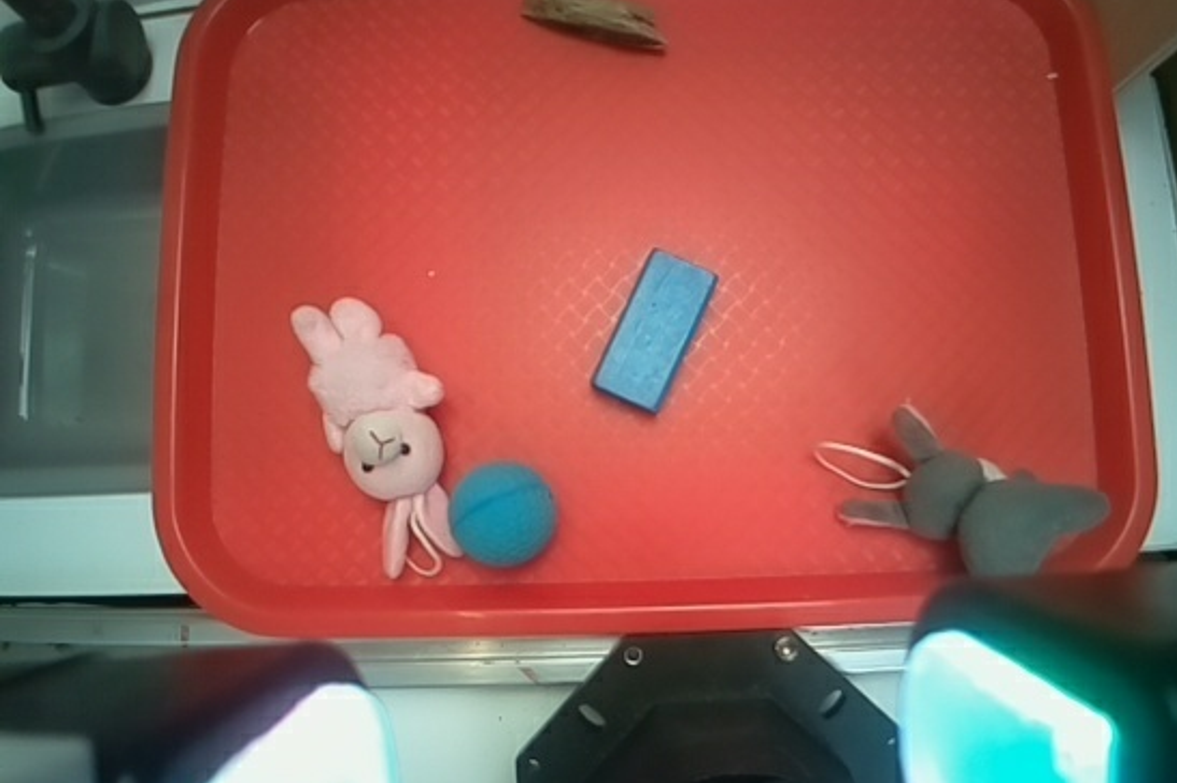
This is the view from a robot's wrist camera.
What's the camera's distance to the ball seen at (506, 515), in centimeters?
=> 25.0cm.
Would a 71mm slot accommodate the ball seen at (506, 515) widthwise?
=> Yes.
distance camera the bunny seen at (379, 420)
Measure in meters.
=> 0.258m.
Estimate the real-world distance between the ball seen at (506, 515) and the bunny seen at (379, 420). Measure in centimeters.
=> 6.0cm.
